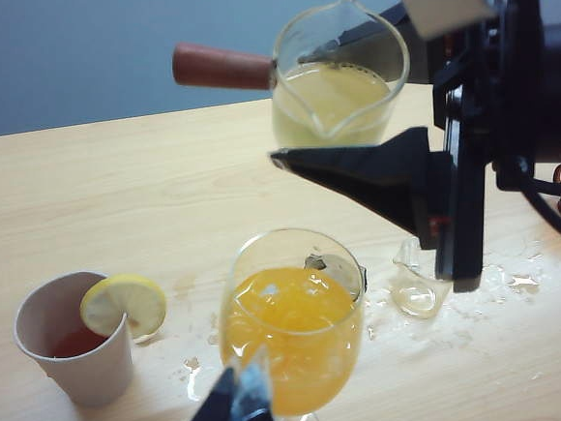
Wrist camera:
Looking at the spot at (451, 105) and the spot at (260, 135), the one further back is the spot at (260, 135).
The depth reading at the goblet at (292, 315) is 0.234 m.
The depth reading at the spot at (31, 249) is 0.472 m.
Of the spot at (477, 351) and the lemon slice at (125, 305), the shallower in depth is the lemon slice at (125, 305).
